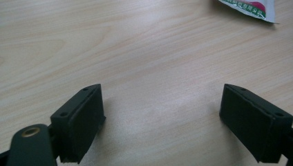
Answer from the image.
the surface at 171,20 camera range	14.6 cm
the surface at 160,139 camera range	9.7 cm
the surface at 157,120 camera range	10.3 cm
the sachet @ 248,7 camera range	14.3 cm
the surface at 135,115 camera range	10.5 cm
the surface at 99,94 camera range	8.5 cm
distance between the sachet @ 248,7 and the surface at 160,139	14.9 cm
